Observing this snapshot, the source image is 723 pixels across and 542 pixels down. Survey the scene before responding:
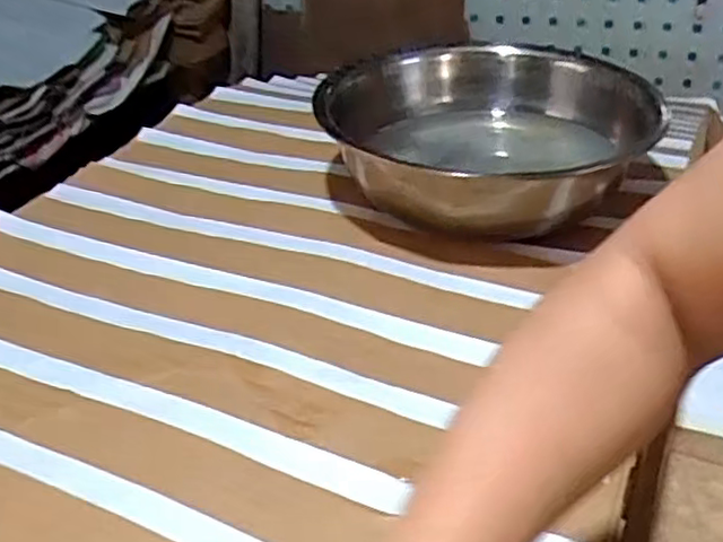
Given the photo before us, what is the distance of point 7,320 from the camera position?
674 mm

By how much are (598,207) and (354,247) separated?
0.255 meters

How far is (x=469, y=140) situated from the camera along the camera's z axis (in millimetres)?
908

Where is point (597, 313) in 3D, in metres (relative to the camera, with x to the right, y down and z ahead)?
(0.099, 0.018, 0.305)

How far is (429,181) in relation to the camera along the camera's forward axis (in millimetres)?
664

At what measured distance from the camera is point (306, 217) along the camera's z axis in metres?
0.796

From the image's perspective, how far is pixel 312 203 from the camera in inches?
31.83

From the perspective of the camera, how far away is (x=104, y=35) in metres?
2.041

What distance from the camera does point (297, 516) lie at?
0.483m

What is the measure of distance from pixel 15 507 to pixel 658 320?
427 millimetres

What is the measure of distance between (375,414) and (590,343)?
27.8 cm

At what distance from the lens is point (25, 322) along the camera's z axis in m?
0.670

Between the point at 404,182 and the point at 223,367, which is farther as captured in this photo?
the point at 404,182

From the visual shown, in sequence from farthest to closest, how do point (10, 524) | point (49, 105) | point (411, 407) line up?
point (49, 105) > point (411, 407) > point (10, 524)

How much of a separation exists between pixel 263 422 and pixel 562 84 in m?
0.589

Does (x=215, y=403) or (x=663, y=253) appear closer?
(x=663, y=253)

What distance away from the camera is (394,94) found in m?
0.909

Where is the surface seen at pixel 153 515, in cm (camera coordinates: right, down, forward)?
(-13.6, 16.0, 48.3)

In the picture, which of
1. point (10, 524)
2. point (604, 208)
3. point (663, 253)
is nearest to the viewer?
point (663, 253)

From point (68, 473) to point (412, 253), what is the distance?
1.192ft

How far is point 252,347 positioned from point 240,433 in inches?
3.65

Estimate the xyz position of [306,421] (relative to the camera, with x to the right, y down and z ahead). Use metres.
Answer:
(-0.041, 0.112, 0.546)
